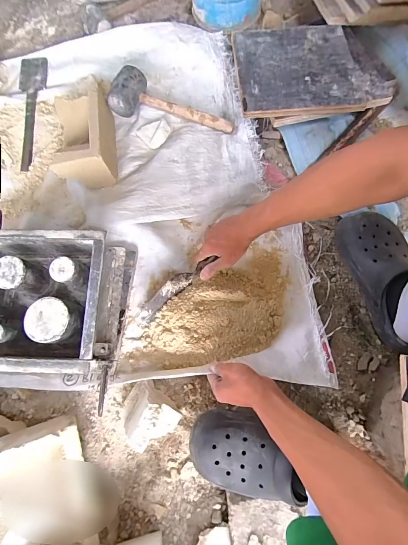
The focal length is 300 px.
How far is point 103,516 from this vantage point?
518 mm

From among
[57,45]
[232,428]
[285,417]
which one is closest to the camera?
[285,417]

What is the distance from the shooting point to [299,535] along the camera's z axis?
32.7cm

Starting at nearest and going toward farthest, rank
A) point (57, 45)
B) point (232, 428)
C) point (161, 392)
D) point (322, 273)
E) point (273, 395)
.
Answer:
point (273, 395) → point (232, 428) → point (161, 392) → point (322, 273) → point (57, 45)

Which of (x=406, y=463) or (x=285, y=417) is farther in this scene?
(x=406, y=463)

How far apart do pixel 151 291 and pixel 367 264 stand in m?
0.412

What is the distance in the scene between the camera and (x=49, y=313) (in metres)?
0.496

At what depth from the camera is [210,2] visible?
682mm

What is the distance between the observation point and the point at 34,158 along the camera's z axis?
0.682m

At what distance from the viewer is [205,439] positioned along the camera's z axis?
1.519ft

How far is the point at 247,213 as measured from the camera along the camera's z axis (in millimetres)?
498

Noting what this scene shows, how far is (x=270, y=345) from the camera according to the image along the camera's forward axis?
0.578m

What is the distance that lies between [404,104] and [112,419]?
0.909m

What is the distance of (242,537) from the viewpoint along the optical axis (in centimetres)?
46.3

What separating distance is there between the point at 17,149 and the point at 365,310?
2.732 feet

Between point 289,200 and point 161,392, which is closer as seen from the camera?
point 289,200

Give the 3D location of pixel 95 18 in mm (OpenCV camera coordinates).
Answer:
(-249, -579, 694)

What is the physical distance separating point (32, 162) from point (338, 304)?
2.388 ft

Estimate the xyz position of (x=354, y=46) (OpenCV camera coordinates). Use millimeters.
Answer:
(337, -506, 682)

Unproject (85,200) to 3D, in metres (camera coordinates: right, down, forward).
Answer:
(-0.255, -0.155, 0.655)

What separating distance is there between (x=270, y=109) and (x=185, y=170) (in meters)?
0.208

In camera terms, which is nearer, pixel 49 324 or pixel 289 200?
pixel 289 200

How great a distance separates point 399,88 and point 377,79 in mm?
76
